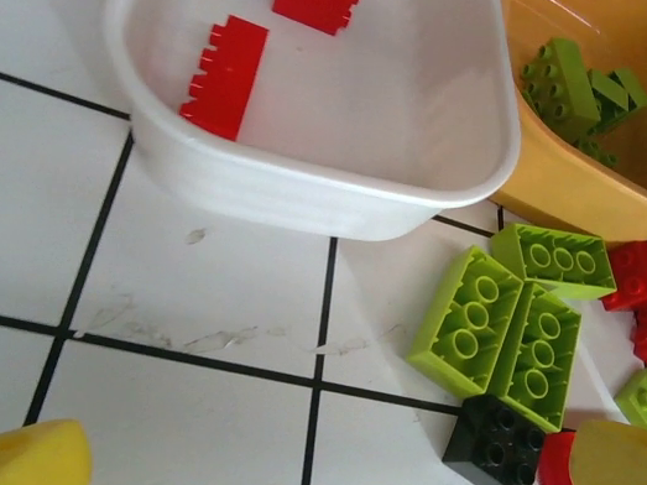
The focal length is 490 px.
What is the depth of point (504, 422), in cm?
20.6
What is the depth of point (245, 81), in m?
0.205
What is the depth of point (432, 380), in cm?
22.2
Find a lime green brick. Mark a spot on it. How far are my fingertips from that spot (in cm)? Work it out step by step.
Where the fingertips would meet: pixel (329, 444), depth ≈ 9.4 cm
Lime green brick: pixel (463, 330), depth ≈ 21.4 cm
Forward = object depth - fingertip depth = 21.4 - 9.4 = 12.0 cm
Right of the fingertips ≈ 6.1 cm
Down from the fingertips ≈ -0.6 cm
Straight-line distance = √(forward² + right² + down²) = √(12.0² + 6.1² + (-0.6)²) = 13.5 cm
